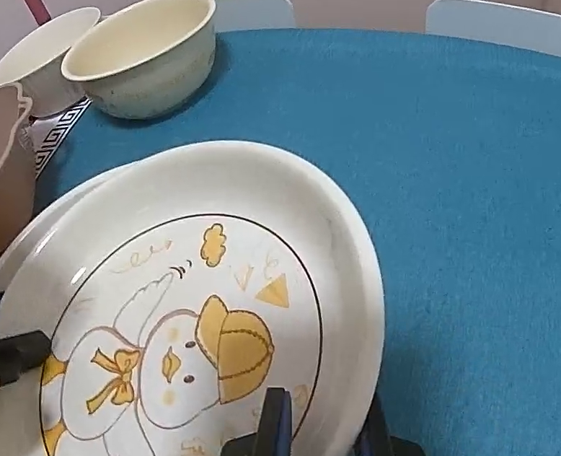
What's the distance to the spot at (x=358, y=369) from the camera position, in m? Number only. 0.100
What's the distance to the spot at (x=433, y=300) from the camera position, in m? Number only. 0.202
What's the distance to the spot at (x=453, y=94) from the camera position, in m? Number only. 0.273
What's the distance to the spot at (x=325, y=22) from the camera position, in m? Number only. 1.260
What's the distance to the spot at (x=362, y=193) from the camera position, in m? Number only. 0.243
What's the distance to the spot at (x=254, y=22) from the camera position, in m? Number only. 0.348
